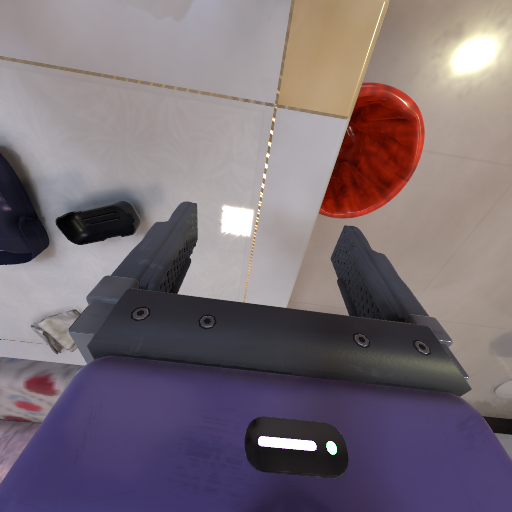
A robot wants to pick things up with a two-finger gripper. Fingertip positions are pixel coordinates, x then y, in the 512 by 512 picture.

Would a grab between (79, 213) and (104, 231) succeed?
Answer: No

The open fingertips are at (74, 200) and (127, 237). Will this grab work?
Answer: Yes

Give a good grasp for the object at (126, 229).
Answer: [[88, 197], [117, 238]]

